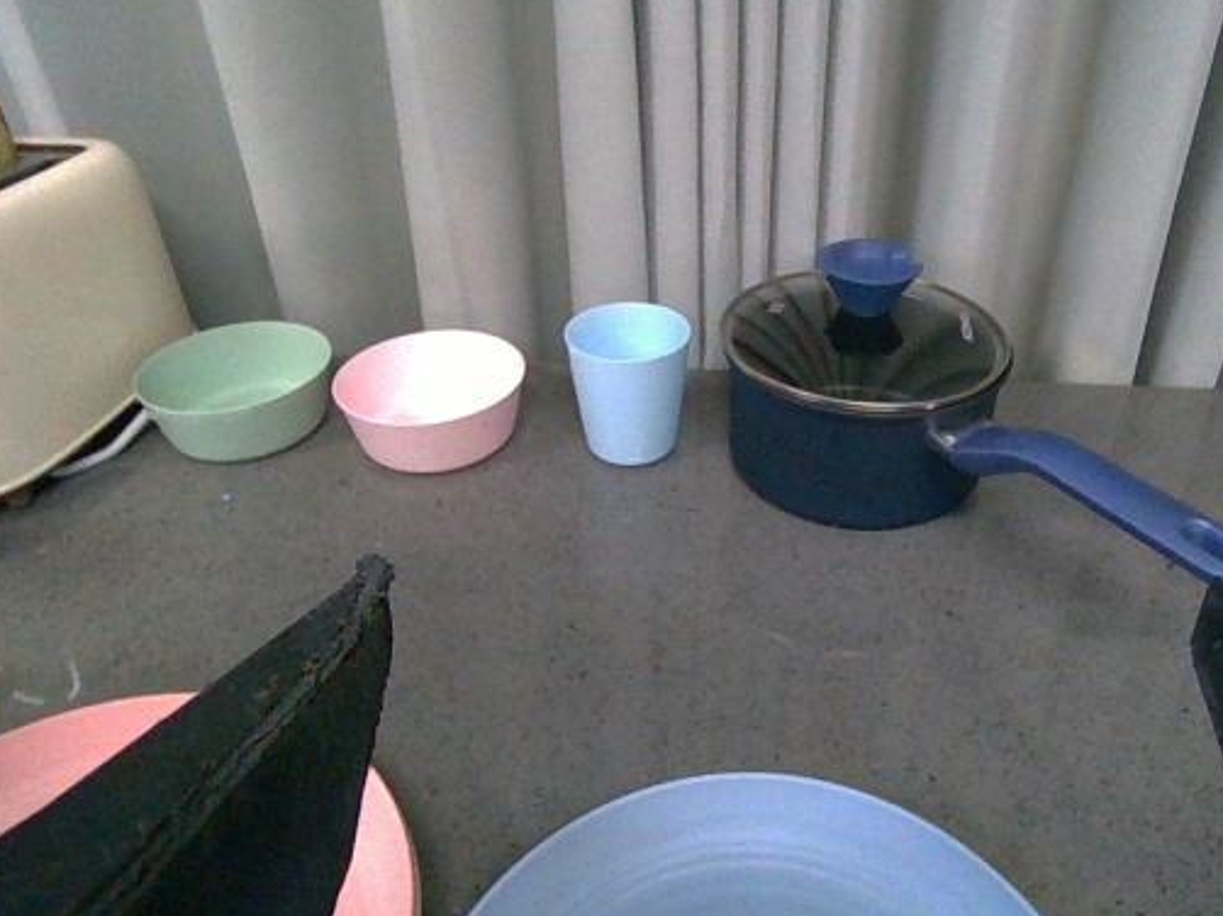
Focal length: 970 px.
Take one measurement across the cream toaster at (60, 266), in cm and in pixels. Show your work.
Actual size ≈ 21.6 cm
Edges: (60, 137), (60, 471)
Apparent size = 471 - 137 = 334 px
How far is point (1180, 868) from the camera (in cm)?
37.4
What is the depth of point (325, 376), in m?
0.633
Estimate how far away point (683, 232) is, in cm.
65.7
